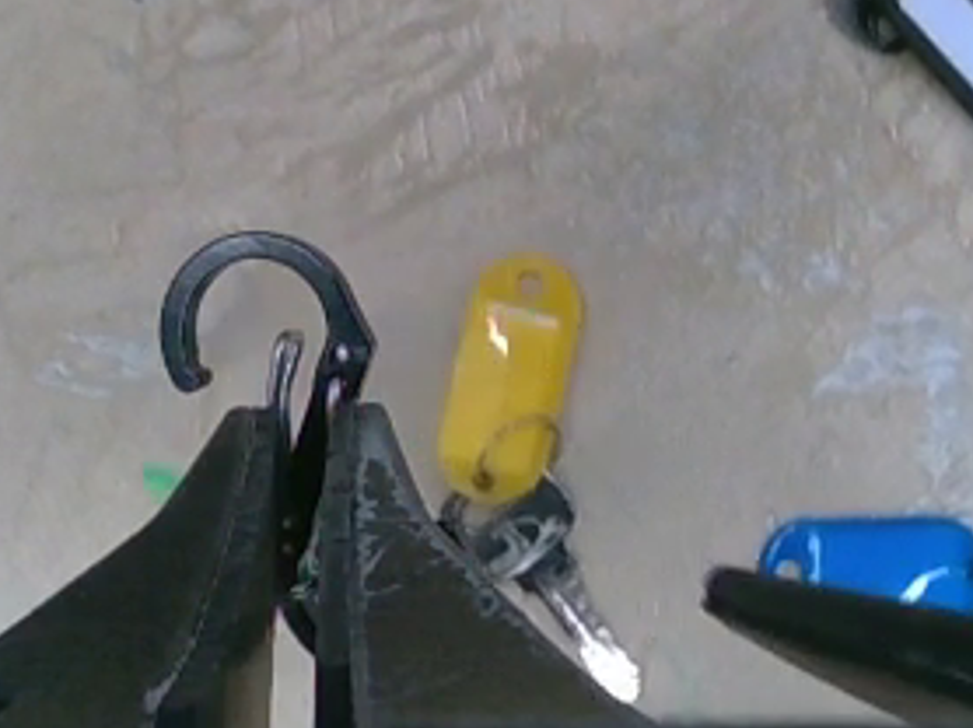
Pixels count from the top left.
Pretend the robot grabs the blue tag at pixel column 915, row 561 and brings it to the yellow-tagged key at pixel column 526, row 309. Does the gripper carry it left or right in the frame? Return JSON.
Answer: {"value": "left"}
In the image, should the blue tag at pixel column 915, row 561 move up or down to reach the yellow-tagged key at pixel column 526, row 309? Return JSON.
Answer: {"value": "up"}
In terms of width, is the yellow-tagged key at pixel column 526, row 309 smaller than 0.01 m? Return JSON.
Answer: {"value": false}
